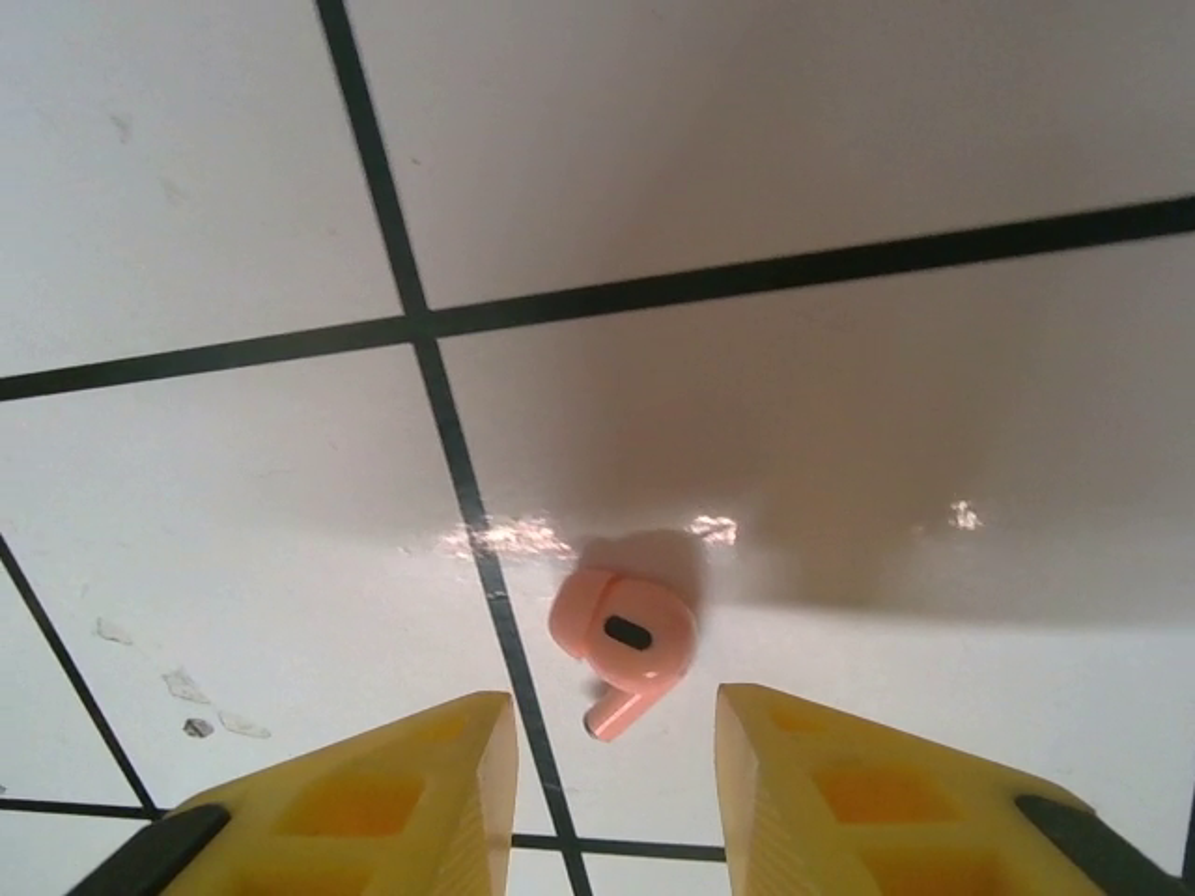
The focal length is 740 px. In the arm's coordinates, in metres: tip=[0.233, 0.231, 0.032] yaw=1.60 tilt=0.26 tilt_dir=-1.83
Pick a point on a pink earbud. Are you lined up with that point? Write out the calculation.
Pink earbud: at (620, 624)
Going straight down, the gripper lands at: (631, 673)
Error right in the picture ≈ -0.002 m
Error up in the picture ≈ 0.005 m
Picture right, in the arm's axes = (cos(yaw), sin(yaw)) = (cos(1.60), sin(1.60)) = (-0.029, 1.000)
Picture up, in the arm's axes = (-sin(yaw), cos(yaw)) = (-1.000, -0.029)
Move = error right × picture right + error up × picture up = -0.002 × (-0.029, 1.000) + 0.005 × (-1.000, -0.029) = (-0.005, -0.002) m
Goal = tip + move = (0.233, 0.231) + (-0.005, -0.002) = (0.228, 0.229) m
Length of the move = √((-0.005)² + (-0.002)²) = 0.005 m
Lined up (within 0.02 m)? 0.005 < 0.02, so yes
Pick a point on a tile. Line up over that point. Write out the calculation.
Tile: at (180, 172)
Going straight down, the gripper lands at: (631, 673)
Error right in the picture ≈ -0.064 m
Error up in the picture ≈ 0.067 m
Picture right, in the arm's axes = (cos(yaw), sin(yaw)) = (cos(1.60), sin(1.60)) = (-0.029, 1.000)
Picture up, in the arm's axes = (-sin(yaw), cos(yaw)) = (-1.000, -0.029)
Move = error right × picture right + error up × picture up = -0.064 × (-0.029, 1.000) + 0.067 × (-1.000, -0.029) = (-0.065, -0.066) m
Goal = tip + move = (0.233, 0.231) + (-0.065, -0.066) = (0.168, 0.165) m
Length of the move = √((-0.065)² + (-0.066)²) = 0.093 m
Lined up already (within 0.02 m)? 0.093 ≥ 0.02, so no
